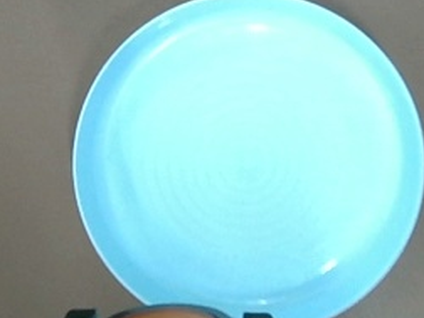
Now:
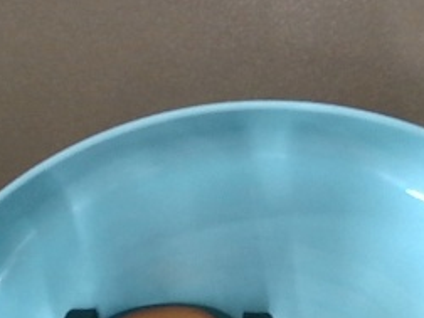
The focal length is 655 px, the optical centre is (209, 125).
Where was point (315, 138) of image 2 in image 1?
[246, 9]
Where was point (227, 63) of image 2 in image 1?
out of view
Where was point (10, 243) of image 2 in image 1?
[123, 73]
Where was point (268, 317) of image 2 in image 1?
on the gripper
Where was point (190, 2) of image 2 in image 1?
out of view
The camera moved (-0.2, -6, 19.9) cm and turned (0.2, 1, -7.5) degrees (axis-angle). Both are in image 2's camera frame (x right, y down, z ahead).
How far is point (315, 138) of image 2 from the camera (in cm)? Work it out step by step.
Same point in image 1: (246, 9)
Lens distortion: small
Without the rotation = (246, 9) rotated by (-0.2, -1, 7.5) degrees = (249, 17)
Parallax in y = 17 - 138 = -121 px
Pixels from centre = 17 - 125 = -108 px
Depth = (focal length × move down - pixels from centre × move ahead) / parallax = (655 × (-6) - (-108) × 19.9) / (-121) = (-3930 - (-2149.2)) / (-121) = -1780.8 / (-121) = 14.7 cm
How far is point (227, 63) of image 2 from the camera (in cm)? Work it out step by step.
Same point in image 1: out of view, so can't triangulate
Depth ≈ 15.3 cm
